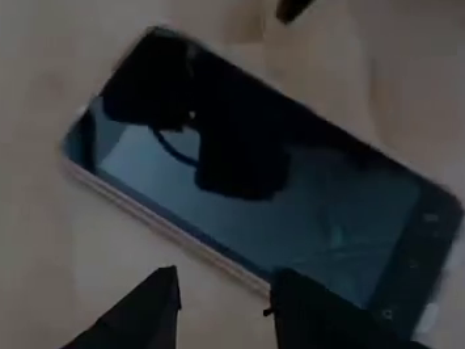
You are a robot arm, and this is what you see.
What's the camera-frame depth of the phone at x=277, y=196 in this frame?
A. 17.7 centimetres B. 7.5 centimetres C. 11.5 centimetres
A. 17.7 centimetres
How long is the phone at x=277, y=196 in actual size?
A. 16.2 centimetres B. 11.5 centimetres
A. 16.2 centimetres
